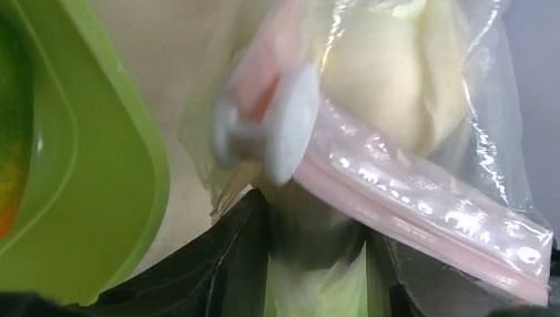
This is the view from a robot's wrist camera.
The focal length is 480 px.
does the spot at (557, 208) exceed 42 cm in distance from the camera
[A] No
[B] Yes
[B] Yes

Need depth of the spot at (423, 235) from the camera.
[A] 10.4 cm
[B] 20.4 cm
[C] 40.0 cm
[A] 10.4 cm

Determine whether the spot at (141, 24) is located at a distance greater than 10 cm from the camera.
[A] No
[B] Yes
[B] Yes

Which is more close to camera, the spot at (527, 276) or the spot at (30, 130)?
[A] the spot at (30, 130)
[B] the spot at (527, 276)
[B] the spot at (527, 276)

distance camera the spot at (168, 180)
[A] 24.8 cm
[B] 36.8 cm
[A] 24.8 cm

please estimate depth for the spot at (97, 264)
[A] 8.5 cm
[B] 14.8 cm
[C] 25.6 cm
[C] 25.6 cm

